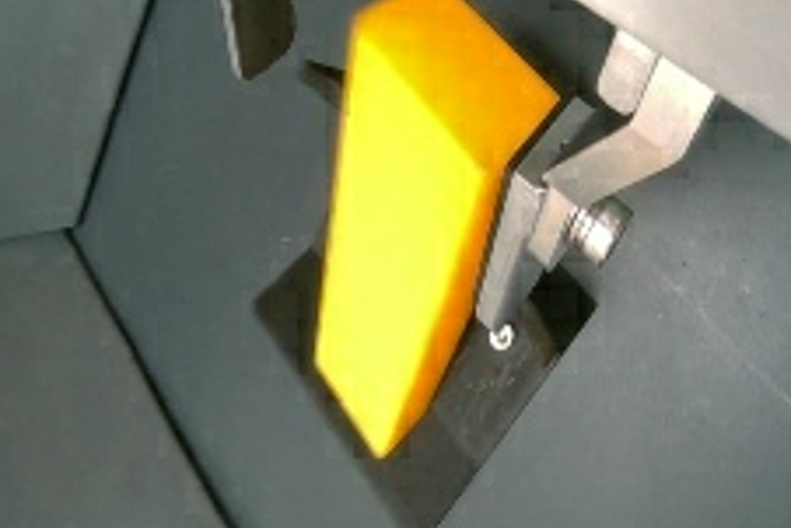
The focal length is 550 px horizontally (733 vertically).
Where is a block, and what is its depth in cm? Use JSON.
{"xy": [435, 110], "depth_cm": 13.2}
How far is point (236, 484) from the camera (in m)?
0.349
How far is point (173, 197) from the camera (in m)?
0.361
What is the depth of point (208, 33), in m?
0.333
